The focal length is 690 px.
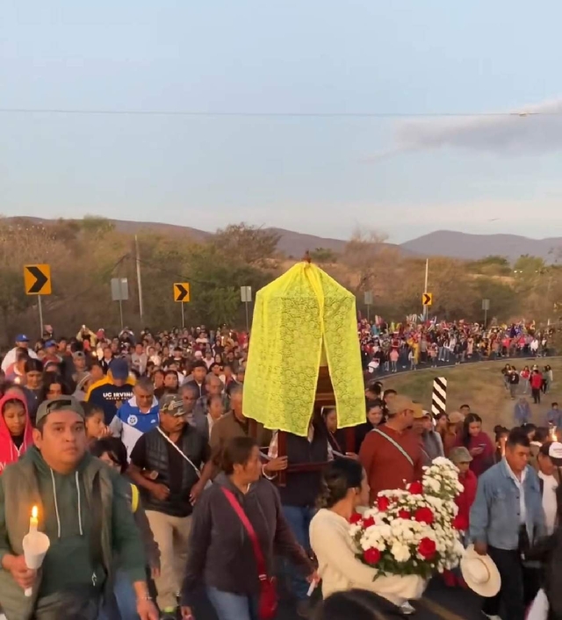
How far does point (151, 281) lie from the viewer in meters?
50.6

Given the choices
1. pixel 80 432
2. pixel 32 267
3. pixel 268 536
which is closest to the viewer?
pixel 80 432

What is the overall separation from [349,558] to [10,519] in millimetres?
1530

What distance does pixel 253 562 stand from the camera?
389 cm

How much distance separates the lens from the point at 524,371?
30000mm

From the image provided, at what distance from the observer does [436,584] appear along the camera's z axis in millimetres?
6305

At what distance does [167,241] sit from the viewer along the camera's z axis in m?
60.7

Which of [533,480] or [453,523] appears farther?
[533,480]

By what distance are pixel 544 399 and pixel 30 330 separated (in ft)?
85.4

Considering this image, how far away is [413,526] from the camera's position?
10.4 ft

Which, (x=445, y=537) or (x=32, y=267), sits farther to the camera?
(x=32, y=267)

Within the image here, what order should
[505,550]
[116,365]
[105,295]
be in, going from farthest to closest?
[105,295], [116,365], [505,550]

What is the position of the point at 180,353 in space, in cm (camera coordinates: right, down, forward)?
(-271, 117, 1864)

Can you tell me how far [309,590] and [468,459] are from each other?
2168 mm

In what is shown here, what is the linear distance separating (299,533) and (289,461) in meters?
0.64

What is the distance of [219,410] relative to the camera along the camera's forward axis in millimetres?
7906

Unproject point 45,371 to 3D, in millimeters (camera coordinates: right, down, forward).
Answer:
(-2937, 771, 8617)

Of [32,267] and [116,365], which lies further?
[32,267]

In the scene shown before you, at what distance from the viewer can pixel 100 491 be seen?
3035mm

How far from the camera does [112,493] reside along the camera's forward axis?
10.1 ft

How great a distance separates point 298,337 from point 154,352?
42.7 ft

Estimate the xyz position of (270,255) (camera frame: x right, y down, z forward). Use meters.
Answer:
(-0.97, -5.18, 66.38)

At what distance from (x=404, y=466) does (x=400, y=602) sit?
2.45 m
